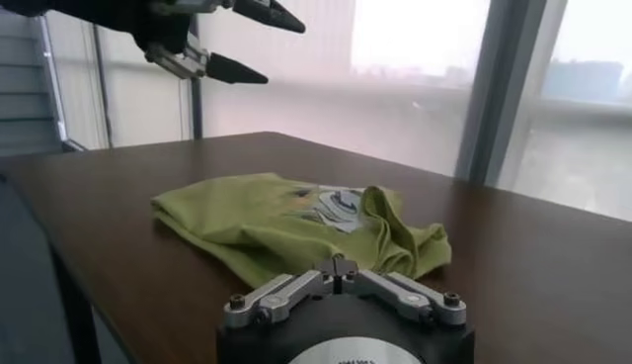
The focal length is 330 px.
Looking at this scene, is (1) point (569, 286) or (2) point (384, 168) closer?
(1) point (569, 286)

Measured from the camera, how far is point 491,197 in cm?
54.7

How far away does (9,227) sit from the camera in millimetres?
1730

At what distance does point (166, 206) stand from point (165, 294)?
0.134 m

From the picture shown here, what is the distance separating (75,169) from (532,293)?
65.8 centimetres

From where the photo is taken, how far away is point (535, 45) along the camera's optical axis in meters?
0.680

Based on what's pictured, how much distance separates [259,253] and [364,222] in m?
0.112

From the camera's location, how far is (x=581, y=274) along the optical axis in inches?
13.26

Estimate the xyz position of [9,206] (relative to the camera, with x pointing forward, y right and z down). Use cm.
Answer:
(196.9, -189.1, 11.4)

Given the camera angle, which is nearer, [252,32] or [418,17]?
[418,17]

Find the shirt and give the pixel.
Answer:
(276,223)

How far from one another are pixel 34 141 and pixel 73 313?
11.666 ft

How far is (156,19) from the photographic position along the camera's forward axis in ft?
0.867

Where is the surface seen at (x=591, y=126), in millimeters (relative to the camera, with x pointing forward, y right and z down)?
(638, 539, -121)

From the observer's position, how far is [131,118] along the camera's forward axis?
6.731 ft

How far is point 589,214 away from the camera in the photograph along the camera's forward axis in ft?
1.644

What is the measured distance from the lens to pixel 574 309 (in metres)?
0.284

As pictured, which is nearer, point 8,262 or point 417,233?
point 417,233
